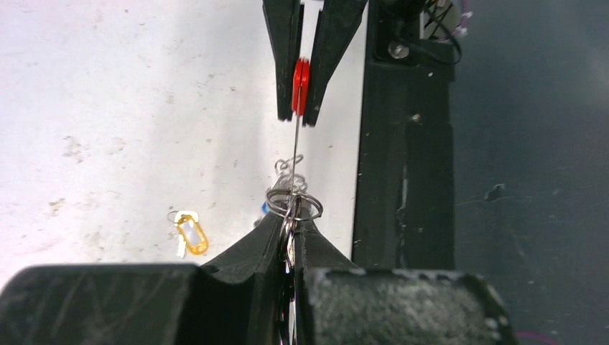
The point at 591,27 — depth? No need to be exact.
It's about 20 inches away.
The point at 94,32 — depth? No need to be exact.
It's about 16 inches away.
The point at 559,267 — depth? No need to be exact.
It's about 16 inches away.
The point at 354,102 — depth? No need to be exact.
It's about 17 inches away.
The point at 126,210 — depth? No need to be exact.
It's about 14 inches away.
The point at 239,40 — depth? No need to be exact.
It's about 17 inches away.
